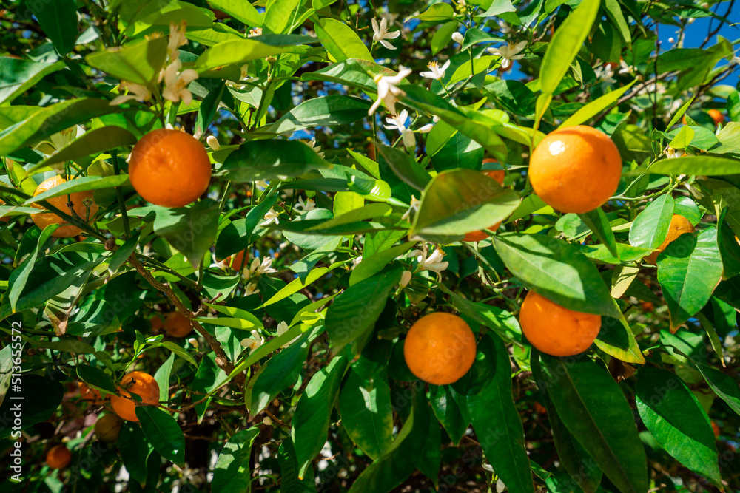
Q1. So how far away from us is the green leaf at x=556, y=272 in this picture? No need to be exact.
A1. 45 cm

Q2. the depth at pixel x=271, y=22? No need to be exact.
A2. 60 cm

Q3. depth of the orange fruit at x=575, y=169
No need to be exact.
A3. 42 cm

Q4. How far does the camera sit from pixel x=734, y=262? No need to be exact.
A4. 54 cm

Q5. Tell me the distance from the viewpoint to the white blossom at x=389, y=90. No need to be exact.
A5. 48 cm

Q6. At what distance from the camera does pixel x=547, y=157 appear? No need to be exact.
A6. 43 cm

